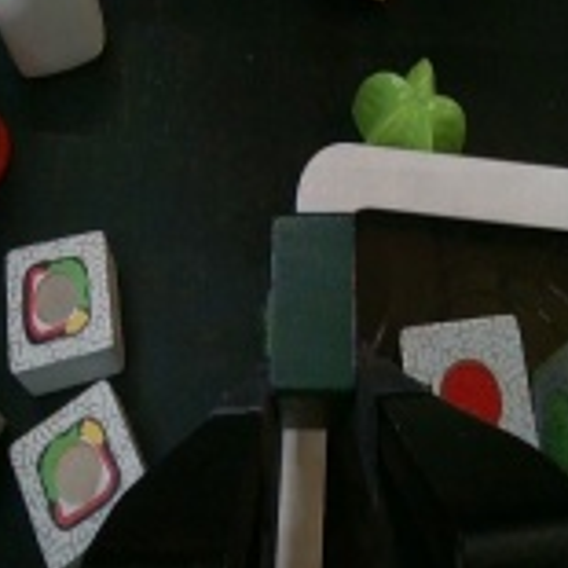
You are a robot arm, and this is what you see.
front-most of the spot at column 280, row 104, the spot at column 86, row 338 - The spot at column 86, row 338
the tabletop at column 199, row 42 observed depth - 28 centimeters
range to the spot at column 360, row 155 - 22 centimeters
